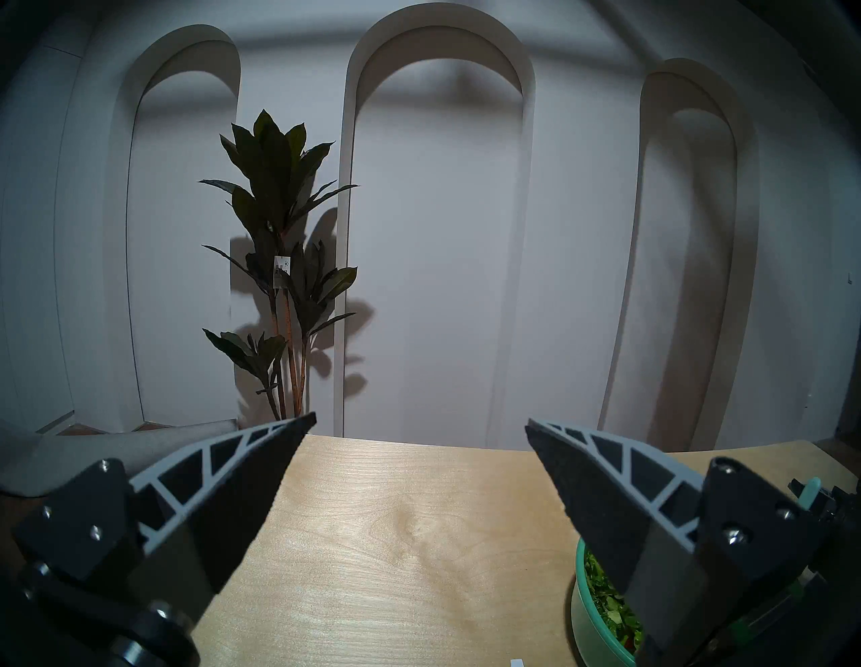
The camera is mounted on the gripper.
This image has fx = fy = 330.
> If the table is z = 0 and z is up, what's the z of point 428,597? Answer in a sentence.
It's 0.0 inches up.
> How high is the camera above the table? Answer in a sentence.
The camera is at 12.4 inches.
